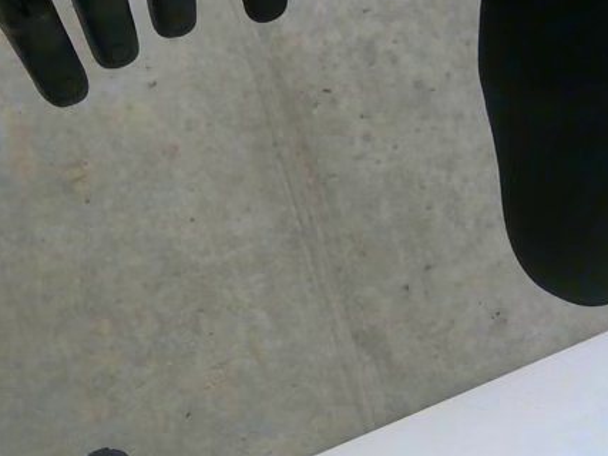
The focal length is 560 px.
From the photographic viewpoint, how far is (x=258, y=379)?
26.69 inches

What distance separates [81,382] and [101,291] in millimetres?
105

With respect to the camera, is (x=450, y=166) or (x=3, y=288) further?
(x=450, y=166)

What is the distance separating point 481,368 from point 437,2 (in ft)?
1.629

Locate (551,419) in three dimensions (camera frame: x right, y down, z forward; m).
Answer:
(0.254, 0.197, 0.593)

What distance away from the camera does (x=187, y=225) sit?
664mm

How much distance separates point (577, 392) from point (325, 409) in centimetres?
28.6

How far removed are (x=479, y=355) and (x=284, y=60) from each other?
461 mm

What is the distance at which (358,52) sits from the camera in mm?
731

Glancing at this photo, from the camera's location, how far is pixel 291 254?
696 millimetres

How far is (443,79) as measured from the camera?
2.493ft

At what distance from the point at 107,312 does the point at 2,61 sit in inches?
12.33

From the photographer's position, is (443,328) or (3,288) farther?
(443,328)

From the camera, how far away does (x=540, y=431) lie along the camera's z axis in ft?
1.892

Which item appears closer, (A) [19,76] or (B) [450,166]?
(A) [19,76]

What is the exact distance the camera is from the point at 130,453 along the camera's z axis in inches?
25.02

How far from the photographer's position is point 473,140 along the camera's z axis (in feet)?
2.515

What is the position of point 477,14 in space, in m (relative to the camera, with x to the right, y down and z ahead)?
(0.241, -0.297, 0.778)

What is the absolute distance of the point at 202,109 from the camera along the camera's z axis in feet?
2.215

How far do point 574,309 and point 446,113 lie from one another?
12.78 inches

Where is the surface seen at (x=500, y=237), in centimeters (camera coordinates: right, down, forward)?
(26.4, 1.2, 77.0)
